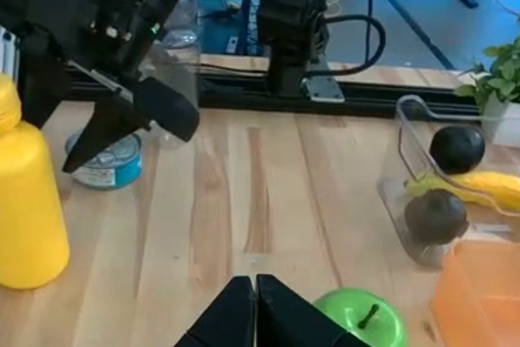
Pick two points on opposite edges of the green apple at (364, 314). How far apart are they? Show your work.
True size ≈ 6.2 cm
Edge pixels: (331, 292), (408, 343)
Size in the image = √((408 − 331)² + (343 − 292)²) = 92 px
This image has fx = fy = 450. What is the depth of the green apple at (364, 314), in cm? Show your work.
Distance from the camera = focal length × true size ÷ size in the image = 450 × 6.2 ÷ 92 = 30.3 cm
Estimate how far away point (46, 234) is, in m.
0.376
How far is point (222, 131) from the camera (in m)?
0.606
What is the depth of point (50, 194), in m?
0.360
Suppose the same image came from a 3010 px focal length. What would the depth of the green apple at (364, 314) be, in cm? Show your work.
Distance from the camera = focal length × true size ÷ size in the image = 3010 × 6.2 ÷ 92 = 202.8 cm
